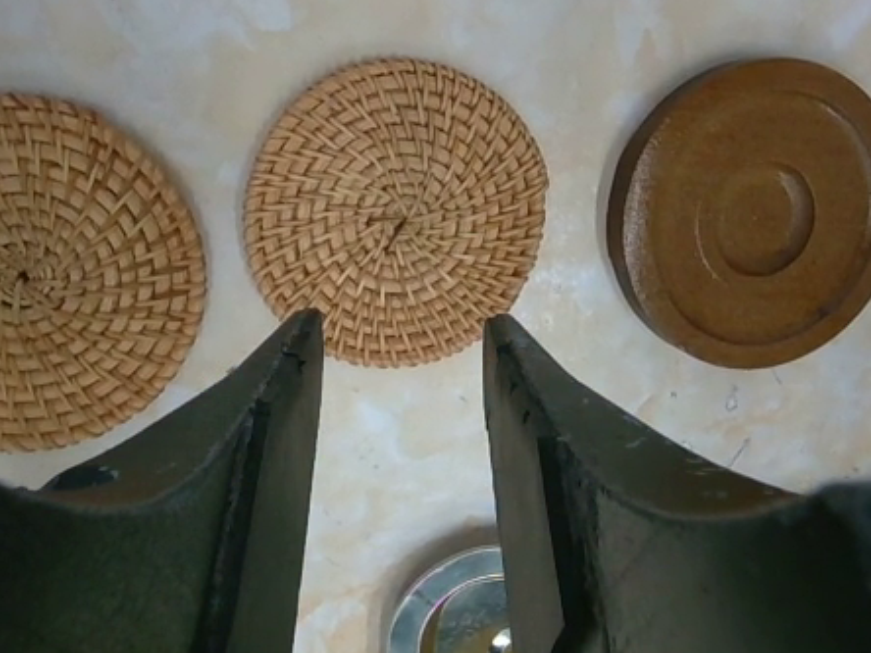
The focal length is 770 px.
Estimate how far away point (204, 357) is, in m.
0.246
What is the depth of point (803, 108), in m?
0.261
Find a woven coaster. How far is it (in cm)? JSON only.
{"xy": [10, 263], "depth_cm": 22.5}
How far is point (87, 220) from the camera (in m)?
0.227
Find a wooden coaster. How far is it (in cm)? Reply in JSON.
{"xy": [756, 197], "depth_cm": 26.7}
